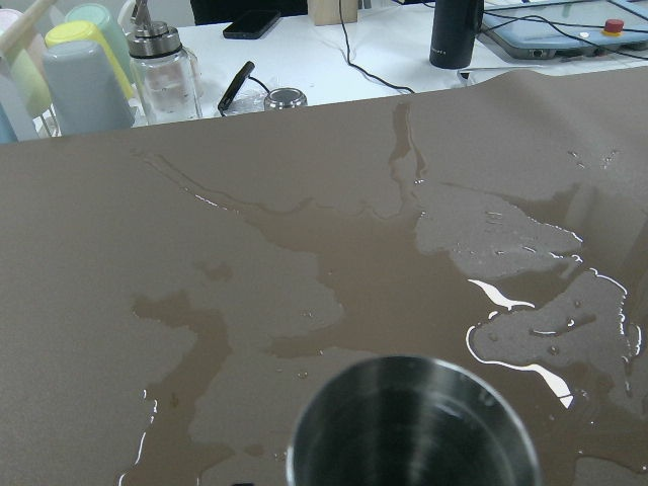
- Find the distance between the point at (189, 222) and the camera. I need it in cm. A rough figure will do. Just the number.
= 34
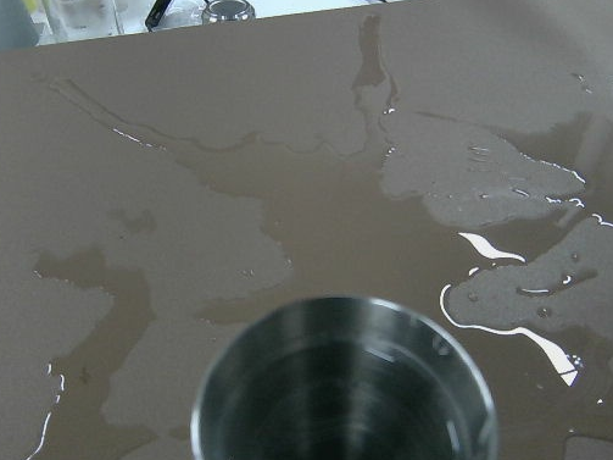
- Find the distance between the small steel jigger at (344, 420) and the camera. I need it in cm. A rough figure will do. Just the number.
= 12
